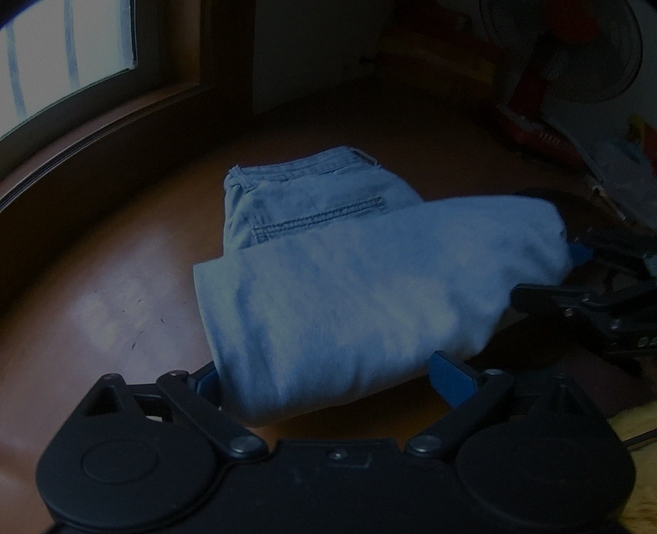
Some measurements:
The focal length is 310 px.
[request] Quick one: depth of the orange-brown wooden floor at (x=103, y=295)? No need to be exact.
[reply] 23 cm
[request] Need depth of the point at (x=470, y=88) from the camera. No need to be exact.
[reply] 74 cm
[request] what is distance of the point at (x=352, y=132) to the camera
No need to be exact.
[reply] 48 cm
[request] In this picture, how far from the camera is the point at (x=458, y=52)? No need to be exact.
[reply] 69 cm
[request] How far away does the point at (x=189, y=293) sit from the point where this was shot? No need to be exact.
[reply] 24 cm
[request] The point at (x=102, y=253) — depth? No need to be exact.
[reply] 26 cm
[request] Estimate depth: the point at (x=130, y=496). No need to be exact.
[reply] 4 cm
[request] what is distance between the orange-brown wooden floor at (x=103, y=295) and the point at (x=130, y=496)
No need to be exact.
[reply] 26 cm
